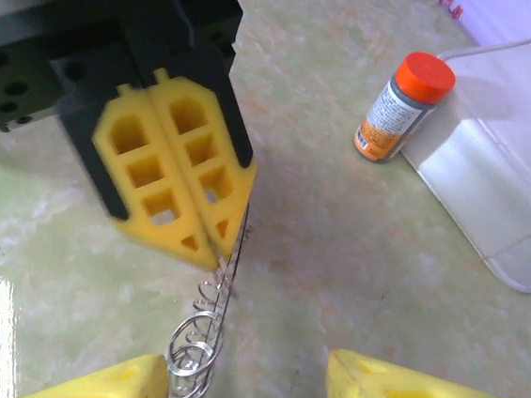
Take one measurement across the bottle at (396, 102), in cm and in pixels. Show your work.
Physical span ≈ 4.6 cm
Edges: (383, 91), (418, 121)
Span in pixels = √((418 − 383)² + (121 − 91)²) = 46 px
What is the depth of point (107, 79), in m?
0.104
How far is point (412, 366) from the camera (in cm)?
30.9
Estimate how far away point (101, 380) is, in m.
0.076
